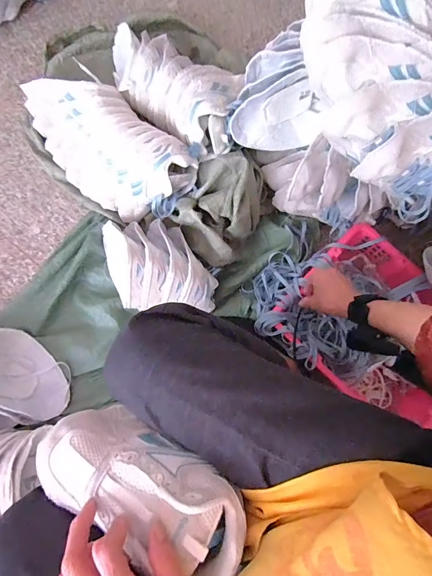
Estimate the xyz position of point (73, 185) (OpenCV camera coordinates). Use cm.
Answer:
(-34.5, -24.7, 81.0)

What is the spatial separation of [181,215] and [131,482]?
51.7 cm

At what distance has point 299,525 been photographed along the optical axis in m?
0.295

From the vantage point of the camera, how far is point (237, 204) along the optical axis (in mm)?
673

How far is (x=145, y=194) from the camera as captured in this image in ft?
2.317

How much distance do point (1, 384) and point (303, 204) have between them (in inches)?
29.41

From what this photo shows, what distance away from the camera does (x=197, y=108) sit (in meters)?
0.653

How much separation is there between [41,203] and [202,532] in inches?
31.99

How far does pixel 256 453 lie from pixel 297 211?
1.829 ft

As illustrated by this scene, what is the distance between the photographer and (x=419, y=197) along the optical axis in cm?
53.4

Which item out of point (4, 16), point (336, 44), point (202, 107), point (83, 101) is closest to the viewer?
point (336, 44)

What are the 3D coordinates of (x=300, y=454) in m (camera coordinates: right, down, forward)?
(0.079, 0.156, 0.313)

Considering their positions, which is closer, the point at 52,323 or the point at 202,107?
the point at 202,107

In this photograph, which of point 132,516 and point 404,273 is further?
point 404,273

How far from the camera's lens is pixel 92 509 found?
1.040 feet

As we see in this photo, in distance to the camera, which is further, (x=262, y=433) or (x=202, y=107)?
(x=202, y=107)

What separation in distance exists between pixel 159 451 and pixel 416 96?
547 mm

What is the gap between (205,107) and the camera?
25.61 inches

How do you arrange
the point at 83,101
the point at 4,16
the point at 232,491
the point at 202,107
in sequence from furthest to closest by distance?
1. the point at 4,16
2. the point at 83,101
3. the point at 202,107
4. the point at 232,491

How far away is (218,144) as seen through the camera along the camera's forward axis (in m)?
0.698

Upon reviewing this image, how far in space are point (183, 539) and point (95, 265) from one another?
61.5 centimetres

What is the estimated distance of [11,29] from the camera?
0.956m

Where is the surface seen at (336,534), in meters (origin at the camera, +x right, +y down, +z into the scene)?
(0.082, 0.169, 0.228)
